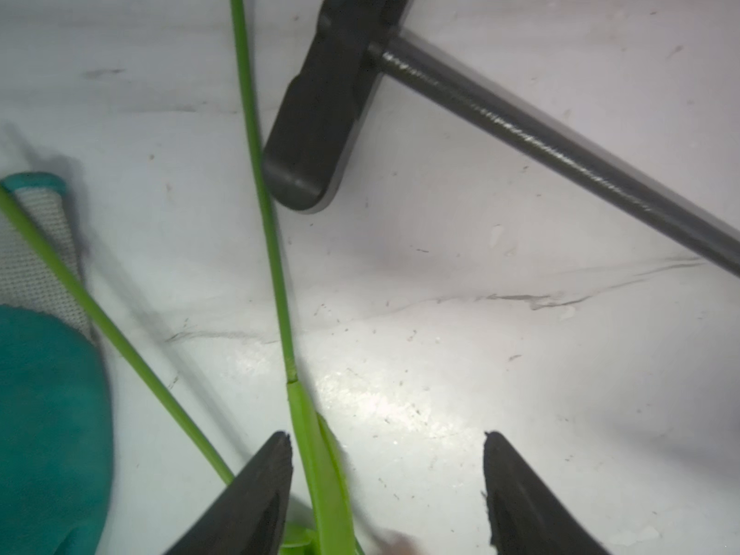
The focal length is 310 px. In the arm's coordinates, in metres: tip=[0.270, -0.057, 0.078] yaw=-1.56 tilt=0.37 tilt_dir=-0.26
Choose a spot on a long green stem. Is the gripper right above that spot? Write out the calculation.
Long green stem: pixel (23, 218)
Going straight down, the gripper lands at: (378, 366)
Gap right in the picture ~ -0.137 m
Gap up in the picture ~ 0.066 m
Picture right, in the arm's axes = (cos(yaw), sin(yaw)) = (cos(-1.56), sin(-1.56)) = (0.011, -1.000)
Picture up, in the arm's axes = (-sin(yaw), cos(yaw)) = (1.000, 0.011)
Move = gap right * picture right + gap up * picture up = -0.137 * (0.011, -1.000) + 0.066 * (1.000, 0.011) = (0.064, 0.138) m
Target = tip + move = (0.270, -0.057) + (0.064, 0.138) = (0.334, 0.081) m
Distance to move = sqrt(0.064**2 + 0.138**2) = 0.152 m
Lined up (within 0.02 m)? 0.152 >= 0.02, so no
